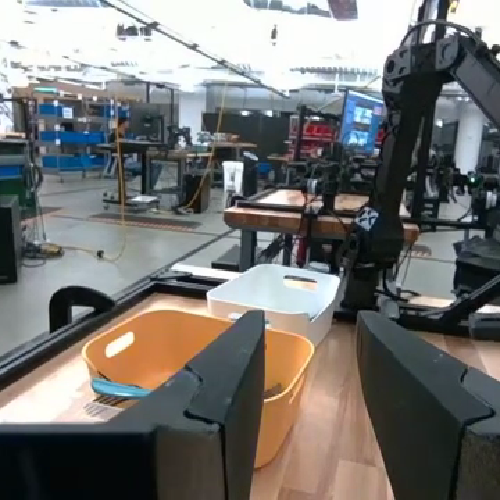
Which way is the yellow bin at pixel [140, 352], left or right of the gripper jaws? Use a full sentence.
The yellow bin at pixel [140, 352] lies to the gripper's left.
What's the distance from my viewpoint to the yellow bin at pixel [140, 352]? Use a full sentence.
From the lens, the yellow bin at pixel [140, 352] is about 50.6 cm away.
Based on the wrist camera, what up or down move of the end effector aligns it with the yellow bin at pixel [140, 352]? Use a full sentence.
From the hand camera's perspective, the yellow bin at pixel [140, 352] is offset from the gripper centerline by 22.2 cm down.
